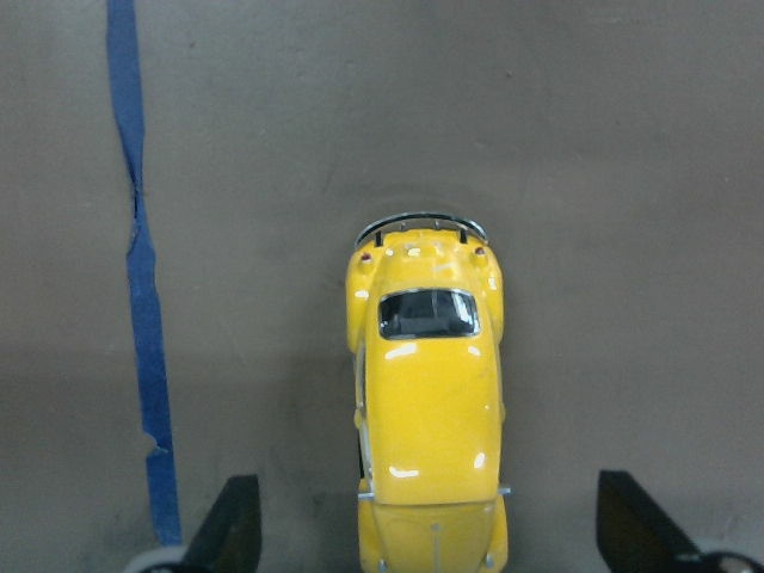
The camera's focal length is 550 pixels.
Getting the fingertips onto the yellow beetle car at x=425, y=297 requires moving zero centimetres left, six centimetres up and zero centimetres back.
